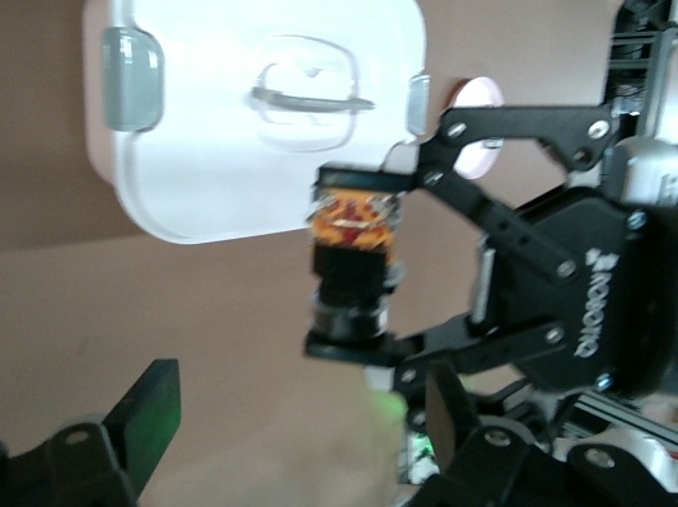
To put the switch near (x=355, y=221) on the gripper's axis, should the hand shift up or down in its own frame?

up

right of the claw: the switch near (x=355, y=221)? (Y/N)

Y

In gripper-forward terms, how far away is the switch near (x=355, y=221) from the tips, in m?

0.010 meters

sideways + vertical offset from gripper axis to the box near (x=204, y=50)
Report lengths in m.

left by 0.082 meters, up by 0.158 meters

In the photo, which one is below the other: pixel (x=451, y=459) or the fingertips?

pixel (x=451, y=459)

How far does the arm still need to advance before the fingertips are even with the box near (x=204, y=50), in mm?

202 millimeters

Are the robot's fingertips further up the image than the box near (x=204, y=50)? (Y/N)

N

